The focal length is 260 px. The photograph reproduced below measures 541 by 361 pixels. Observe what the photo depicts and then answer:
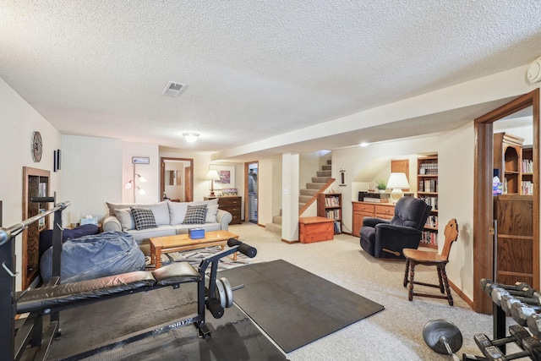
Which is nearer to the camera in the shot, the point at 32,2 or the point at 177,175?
the point at 32,2

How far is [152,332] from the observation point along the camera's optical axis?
1906 mm

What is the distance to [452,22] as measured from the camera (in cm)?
139

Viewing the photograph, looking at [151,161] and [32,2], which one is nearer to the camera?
[32,2]

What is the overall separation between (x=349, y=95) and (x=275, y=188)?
4.63 meters

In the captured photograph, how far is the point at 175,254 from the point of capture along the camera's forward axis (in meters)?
4.49

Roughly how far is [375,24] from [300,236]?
180 inches

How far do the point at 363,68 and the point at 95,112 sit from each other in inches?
126

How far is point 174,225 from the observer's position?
16.6 feet

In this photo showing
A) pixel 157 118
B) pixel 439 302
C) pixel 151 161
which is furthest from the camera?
pixel 151 161

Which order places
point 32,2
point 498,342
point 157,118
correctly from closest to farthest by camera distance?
point 32,2 → point 498,342 → point 157,118

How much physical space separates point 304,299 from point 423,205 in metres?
2.59

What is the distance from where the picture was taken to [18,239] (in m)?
2.59

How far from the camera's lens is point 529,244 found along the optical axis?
8.77 ft

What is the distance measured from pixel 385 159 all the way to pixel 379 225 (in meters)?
2.27

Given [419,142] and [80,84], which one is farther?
[419,142]

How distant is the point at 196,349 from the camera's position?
2008 mm

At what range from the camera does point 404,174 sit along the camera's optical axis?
5312 mm

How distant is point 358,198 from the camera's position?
619 cm

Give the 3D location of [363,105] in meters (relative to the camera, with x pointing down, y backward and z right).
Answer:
(-0.84, -2.88, 1.03)

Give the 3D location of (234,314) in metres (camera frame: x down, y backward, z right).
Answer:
(1.31, -2.53, -0.35)

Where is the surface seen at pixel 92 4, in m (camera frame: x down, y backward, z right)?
(-0.86, -1.26, -0.87)

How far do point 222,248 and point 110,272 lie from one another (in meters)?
1.69
